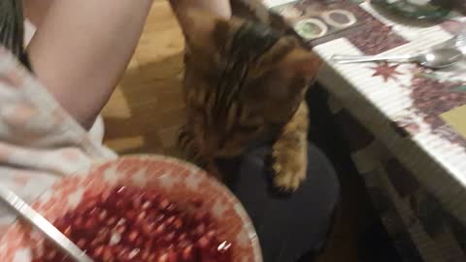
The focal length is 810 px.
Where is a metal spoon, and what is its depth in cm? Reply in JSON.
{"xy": [419, 58], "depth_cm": 107.0}
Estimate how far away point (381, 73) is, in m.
1.06
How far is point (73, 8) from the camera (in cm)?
90.8
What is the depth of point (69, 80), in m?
0.93
